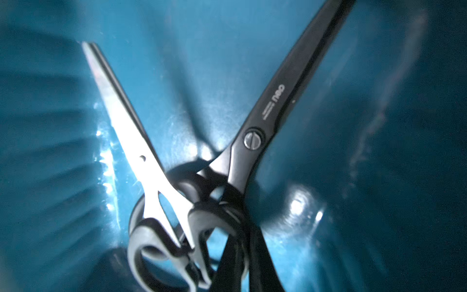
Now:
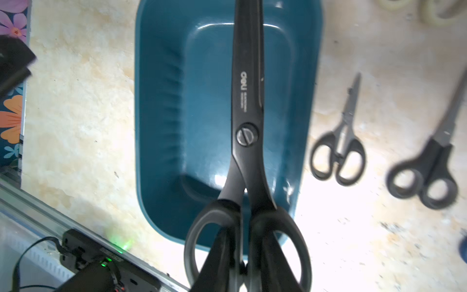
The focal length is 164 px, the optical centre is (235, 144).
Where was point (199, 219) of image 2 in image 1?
moved
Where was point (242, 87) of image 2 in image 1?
moved
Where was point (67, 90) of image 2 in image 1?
out of view
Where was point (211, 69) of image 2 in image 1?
[179, 51]
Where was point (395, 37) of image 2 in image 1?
out of view
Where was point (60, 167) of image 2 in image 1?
out of view
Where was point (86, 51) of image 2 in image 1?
out of view
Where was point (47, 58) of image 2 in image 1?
out of view
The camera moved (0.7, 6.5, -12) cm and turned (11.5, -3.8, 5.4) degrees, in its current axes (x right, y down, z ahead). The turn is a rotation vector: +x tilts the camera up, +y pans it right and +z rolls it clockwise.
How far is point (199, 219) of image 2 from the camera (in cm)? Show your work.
Match in image 1: it moved, so can't triangulate
Depth by eye ≈ 8.3 cm
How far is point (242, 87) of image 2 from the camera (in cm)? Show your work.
Match in image 1: it moved, so can't triangulate
Depth by eye ≈ 7.6 cm
